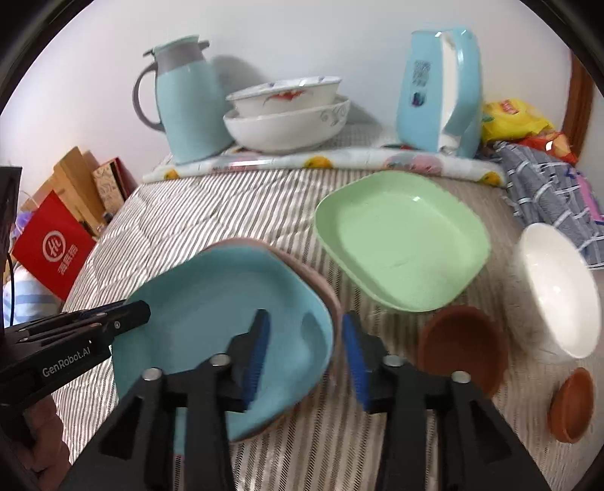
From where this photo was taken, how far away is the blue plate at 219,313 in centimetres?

16.7

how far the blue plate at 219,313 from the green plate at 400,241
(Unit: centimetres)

17.1

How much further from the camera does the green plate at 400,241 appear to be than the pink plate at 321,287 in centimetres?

5.5

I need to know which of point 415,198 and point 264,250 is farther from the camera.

point 415,198

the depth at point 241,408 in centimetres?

6.4

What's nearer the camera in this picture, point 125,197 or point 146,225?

point 146,225

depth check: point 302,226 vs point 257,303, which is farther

point 302,226

